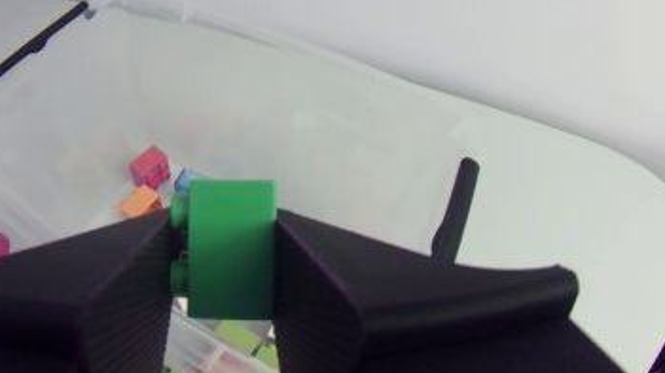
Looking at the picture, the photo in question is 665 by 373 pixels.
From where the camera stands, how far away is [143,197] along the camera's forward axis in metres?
0.337

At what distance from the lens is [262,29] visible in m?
0.265

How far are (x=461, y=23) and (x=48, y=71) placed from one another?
1.383 feet

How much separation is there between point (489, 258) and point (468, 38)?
9.72 inches

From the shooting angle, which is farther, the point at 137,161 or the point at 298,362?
the point at 137,161

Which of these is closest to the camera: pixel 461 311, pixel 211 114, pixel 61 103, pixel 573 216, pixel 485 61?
pixel 461 311

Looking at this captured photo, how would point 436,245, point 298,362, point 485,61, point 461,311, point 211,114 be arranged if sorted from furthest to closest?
point 485,61 → point 211,114 → point 436,245 → point 298,362 → point 461,311

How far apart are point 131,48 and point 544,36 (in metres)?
0.443

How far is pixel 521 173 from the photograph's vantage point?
1.545 feet

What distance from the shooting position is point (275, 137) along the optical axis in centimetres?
32.0

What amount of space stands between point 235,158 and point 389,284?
0.315 m

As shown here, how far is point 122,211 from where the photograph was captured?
1.079 ft

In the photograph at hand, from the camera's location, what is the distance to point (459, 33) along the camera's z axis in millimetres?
466

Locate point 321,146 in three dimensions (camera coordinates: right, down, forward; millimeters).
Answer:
(-8, -28, 309)

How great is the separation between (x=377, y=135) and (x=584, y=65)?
13.95 inches

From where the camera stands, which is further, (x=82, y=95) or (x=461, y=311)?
(x=82, y=95)

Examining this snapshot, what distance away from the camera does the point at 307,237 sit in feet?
0.256

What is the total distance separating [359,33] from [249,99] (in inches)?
9.67

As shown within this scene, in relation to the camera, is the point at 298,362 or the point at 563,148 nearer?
the point at 298,362

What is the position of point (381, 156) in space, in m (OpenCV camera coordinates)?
(0.034, -0.020, 0.294)

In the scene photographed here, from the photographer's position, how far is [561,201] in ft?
1.505

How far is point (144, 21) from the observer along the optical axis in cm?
28.4

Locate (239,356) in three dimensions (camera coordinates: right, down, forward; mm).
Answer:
(-32, 67, 156)
